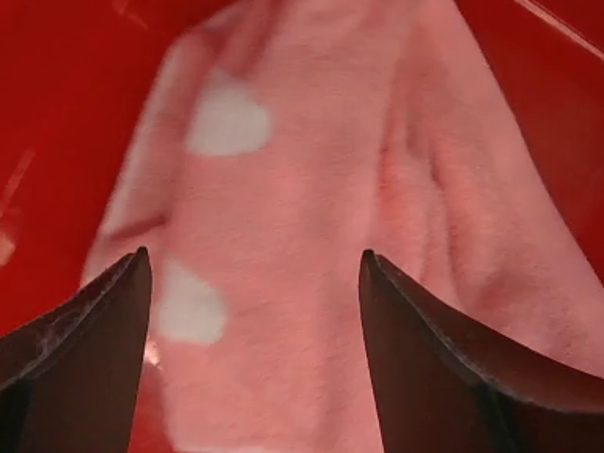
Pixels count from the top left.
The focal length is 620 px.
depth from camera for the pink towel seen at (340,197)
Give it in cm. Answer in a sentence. From where the picture was taken, the pink towel seen at (340,197) is about 22.0 centimeters away.
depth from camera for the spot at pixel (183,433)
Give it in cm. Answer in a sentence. From where the picture was taken, the spot at pixel (183,433) is about 27.7 centimeters away.
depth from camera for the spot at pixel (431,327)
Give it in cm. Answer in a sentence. From where the picture was taken, the spot at pixel (431,327) is about 9.9 centimeters away.
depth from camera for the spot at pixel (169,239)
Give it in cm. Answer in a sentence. From where the picture was taken, the spot at pixel (169,239) is about 24.0 centimeters away.
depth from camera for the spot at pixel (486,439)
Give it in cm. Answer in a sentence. From where the picture was taken, the spot at pixel (486,439) is about 6.9 centimeters away.
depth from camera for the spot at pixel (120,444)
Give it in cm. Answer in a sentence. From where the picture was taken, the spot at pixel (120,444) is about 11.8 centimeters away.
